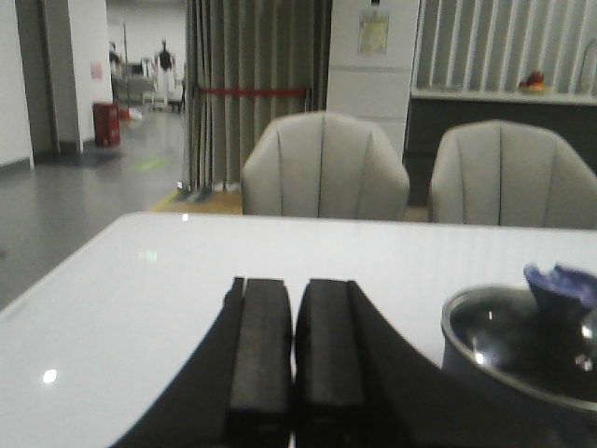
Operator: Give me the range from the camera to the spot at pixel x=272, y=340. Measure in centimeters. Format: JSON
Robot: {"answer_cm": 8.7}
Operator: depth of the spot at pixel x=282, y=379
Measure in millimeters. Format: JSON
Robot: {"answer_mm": 78}
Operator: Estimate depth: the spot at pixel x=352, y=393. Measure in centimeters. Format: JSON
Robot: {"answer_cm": 7.7}
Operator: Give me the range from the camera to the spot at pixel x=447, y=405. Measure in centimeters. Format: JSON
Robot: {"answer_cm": 6.5}
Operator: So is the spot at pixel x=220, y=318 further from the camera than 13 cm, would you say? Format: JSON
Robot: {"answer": false}
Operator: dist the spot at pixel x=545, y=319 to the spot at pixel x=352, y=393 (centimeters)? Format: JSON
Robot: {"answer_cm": 34.1}
